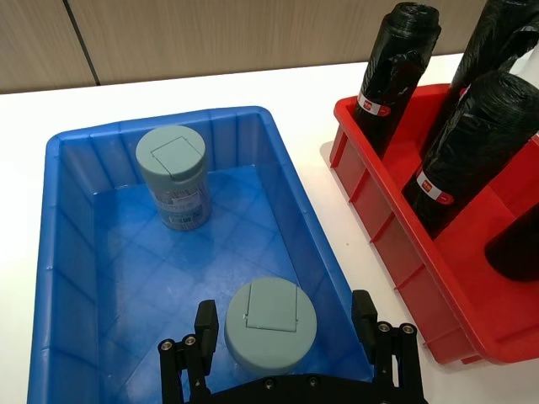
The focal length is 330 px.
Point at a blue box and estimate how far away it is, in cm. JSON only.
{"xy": [76, 278], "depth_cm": 22.1}
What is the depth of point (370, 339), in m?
0.15
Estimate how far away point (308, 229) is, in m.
0.23
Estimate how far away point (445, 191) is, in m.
0.22
